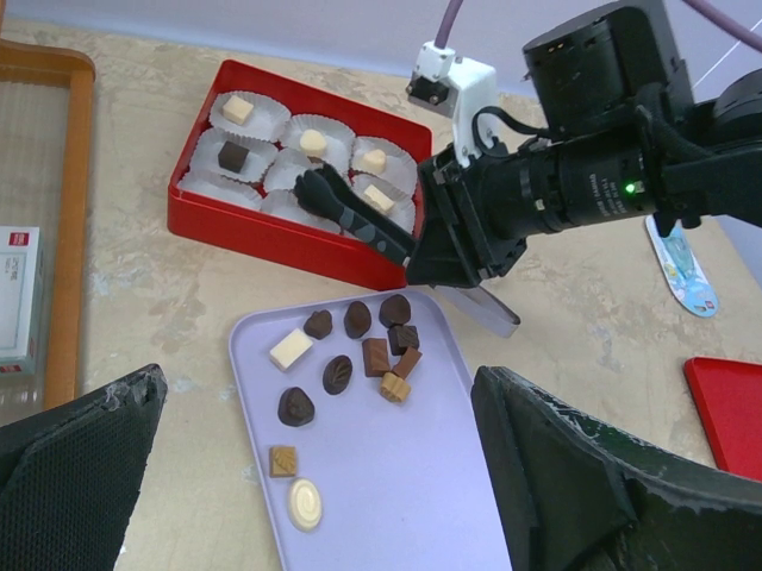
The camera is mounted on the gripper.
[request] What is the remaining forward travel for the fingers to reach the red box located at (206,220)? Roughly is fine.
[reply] 28cm forward.
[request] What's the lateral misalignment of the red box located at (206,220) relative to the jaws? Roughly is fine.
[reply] Close to 13cm left.
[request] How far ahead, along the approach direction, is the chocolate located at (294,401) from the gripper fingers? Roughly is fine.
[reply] Roughly 14cm.
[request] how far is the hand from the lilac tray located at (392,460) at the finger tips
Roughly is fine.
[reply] Looks like 32cm.
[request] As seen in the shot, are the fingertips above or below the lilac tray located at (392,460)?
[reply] The fingertips appear above the lilac tray located at (392,460) in the shot.
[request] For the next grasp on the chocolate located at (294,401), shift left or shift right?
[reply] Hmm, left.
